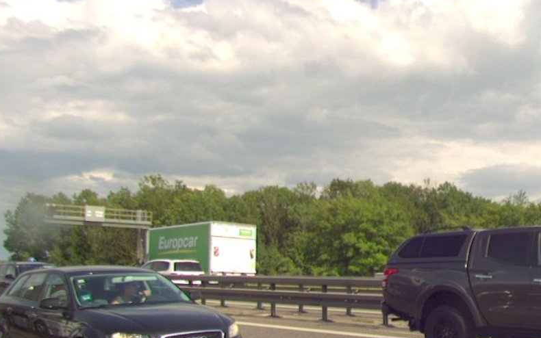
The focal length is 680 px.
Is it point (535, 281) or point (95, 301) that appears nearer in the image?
point (535, 281)

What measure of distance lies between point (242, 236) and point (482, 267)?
2369cm

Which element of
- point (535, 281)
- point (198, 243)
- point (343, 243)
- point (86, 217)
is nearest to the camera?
point (535, 281)

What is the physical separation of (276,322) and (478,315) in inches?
319

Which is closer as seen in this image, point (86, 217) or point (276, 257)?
point (276, 257)

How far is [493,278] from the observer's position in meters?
8.47

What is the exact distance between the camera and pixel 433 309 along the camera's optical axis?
9281 mm

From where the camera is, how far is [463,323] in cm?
887

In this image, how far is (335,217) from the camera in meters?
64.4

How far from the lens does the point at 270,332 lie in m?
13.9

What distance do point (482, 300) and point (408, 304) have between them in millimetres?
1465

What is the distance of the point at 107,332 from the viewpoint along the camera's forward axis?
791 centimetres

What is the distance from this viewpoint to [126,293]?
373 inches

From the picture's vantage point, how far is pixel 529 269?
321 inches

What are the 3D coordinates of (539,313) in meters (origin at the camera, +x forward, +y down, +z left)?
(7.89, 1.71, -3.31)

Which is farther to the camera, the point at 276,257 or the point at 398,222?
the point at 398,222

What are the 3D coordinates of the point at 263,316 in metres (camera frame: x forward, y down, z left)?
(18.56, 3.86, 0.15)

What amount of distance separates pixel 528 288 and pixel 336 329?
252 inches

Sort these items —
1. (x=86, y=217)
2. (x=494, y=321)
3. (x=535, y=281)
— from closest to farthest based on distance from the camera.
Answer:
(x=535, y=281) < (x=494, y=321) < (x=86, y=217)

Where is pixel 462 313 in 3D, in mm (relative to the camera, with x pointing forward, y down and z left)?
(8858, 1883, -2585)

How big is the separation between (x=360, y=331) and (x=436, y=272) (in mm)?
4723

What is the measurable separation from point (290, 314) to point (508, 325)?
11587 millimetres

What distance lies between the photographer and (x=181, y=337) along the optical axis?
25.9 feet
